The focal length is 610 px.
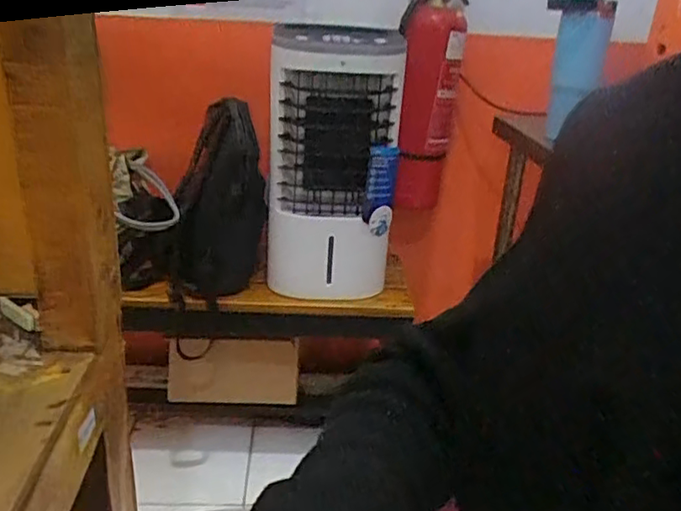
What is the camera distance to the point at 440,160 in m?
1.391

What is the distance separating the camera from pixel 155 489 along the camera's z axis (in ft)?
4.757

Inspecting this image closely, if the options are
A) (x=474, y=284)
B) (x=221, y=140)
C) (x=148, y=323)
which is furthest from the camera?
(x=474, y=284)

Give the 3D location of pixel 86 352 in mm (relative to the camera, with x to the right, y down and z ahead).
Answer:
(-178, 68, 428)

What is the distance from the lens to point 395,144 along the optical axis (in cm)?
120.1

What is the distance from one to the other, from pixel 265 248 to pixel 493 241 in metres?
0.565

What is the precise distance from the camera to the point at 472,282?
5.099 ft

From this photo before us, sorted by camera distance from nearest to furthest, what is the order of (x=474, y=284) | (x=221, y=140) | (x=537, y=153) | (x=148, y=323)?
1. (x=221, y=140)
2. (x=148, y=323)
3. (x=537, y=153)
4. (x=474, y=284)

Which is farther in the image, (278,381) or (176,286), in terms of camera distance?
(278,381)

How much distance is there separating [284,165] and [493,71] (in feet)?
1.745

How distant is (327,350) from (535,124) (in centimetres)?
71.0

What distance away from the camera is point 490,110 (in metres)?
1.348

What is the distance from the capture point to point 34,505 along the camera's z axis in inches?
13.53

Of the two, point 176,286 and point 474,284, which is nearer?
point 176,286

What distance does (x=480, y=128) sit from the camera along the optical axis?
1356 millimetres

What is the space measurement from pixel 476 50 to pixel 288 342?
749 millimetres

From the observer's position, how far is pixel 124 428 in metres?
0.495

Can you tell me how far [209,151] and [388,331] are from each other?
0.662m

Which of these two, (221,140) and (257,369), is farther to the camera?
(257,369)

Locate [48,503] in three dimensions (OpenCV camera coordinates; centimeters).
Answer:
(-16.9, 14.4, 35.4)

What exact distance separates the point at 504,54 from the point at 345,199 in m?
0.514

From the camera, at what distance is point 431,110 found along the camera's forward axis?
1.308 meters

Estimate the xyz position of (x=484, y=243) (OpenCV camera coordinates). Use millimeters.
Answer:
(350, -30, 1484)
